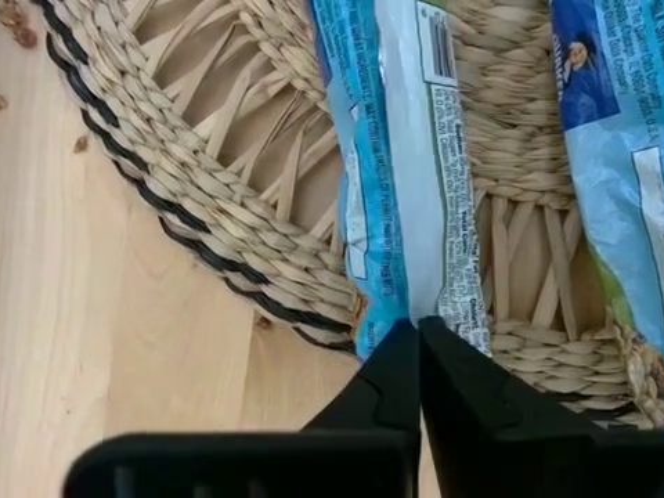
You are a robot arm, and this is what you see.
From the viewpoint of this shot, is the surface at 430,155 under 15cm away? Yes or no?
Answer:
yes
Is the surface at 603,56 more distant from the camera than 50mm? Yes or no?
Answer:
yes
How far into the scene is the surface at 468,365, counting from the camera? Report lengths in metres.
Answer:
0.077m from the camera.
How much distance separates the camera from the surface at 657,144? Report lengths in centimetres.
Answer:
It's roughly 9.1cm from the lens.
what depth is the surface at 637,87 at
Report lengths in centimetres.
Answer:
The depth is 9.1cm.
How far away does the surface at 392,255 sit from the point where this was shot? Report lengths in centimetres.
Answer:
10.6cm, roughly.
